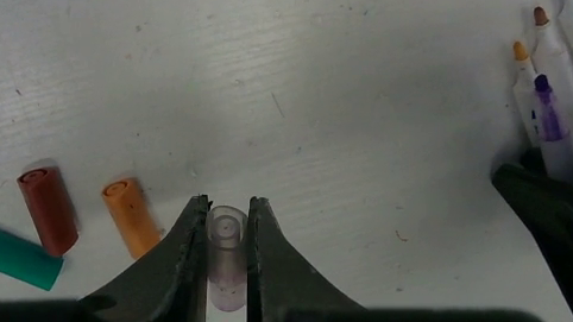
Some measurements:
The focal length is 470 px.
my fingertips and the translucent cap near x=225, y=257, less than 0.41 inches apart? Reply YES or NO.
NO
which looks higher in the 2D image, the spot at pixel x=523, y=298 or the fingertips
the fingertips
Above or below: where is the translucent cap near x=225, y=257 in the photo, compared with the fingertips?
below
